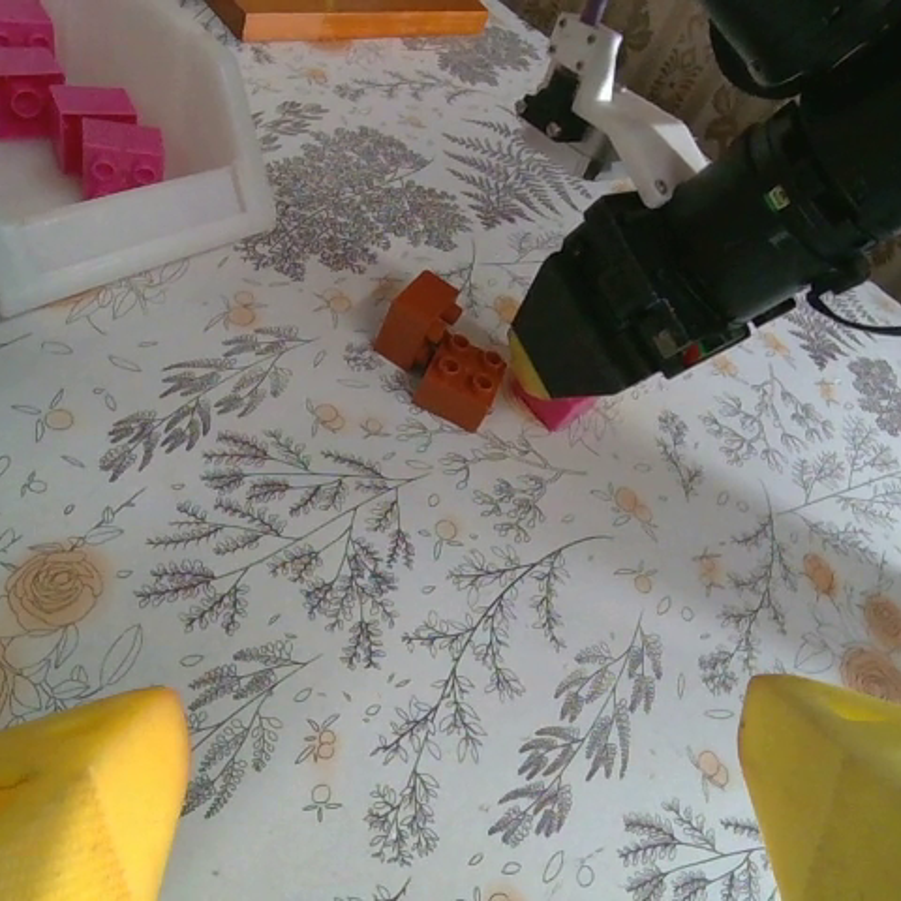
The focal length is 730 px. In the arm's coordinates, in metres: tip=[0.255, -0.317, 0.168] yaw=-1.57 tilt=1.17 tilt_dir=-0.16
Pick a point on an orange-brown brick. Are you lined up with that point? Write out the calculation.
Orange-brown brick: at (462, 380)
Going straight down, the gripper lands at: (281, 895)
Error right in the image ≈ 0.047 m
Error up in the image ≈ 0.192 m
Image right, in the arm's axes = (cos(yaw), sin(yaw)) = (cos(-1.57), sin(-1.57)) = (0.001, -1.000)
Image up, in the arm's axes = (-sin(yaw), cos(yaw)) = (1.000, 0.001)
Move = error right · image right + error up · image up = 0.047 · (0.001, -1.000) + 0.192 · (1.000, 0.001) = (0.192, -0.047) m
Target = tip + move = (0.255, -0.317) + (0.192, -0.047) = (0.447, -0.364) m
Distance to move = √(0.192² + (-0.047)²) = 0.198 m
Lined up (within 0.02 m)? 0.198 ≥ 0.02, so no
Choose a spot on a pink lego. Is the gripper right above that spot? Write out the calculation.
Pink lego: at (12, 79)
Going straight down, the gripper lands at: (281, 895)
Error right in the image ≈ -0.163 m
Error up in the image ≈ 0.287 m
Image right, in the arm's axes = (cos(yaw), sin(yaw)) = (cos(-1.57), sin(-1.57)) = (0.001, -1.000)
Image up, in the arm's axes = (-sin(yaw), cos(yaw)) = (1.000, 0.001)
Move = error right · image right + error up · image up = -0.163 · (0.001, -1.000) + 0.287 · (1.000, 0.001) = (0.287, 0.163) m
Target = tip + move = (0.255, -0.317) + (0.287, 0.163) = (0.542, -0.154) m
Distance to move = √(0.287² + 0.163²) = 0.330 m
Lined up (within 0.02 m)? 0.330 ≥ 0.02, so no
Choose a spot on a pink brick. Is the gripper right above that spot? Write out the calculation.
Pink brick: at (124, 154)
Going straight down, the gripper lands at: (281, 895)
Error right in the image ≈ -0.109 m
Error up in the image ≈ 0.257 m
Image right, in the arm's axes = (cos(yaw), sin(yaw)) = (cos(-1.57), sin(-1.57)) = (0.001, -1.000)
Image up, in the arm's axes = (-sin(yaw), cos(yaw)) = (1.000, 0.001)
Move = error right · image right + error up · image up = -0.109 · (0.001, -1.000) + 0.257 · (1.000, 0.001) = (0.257, 0.109) m
Target = tip + move = (0.255, -0.317) + (0.257, 0.109) = (0.512, -0.208) m
Distance to move = √(0.257² + 0.109²) = 0.279 m
Lined up (within 0.02 m)? 0.279 ≥ 0.02, so no
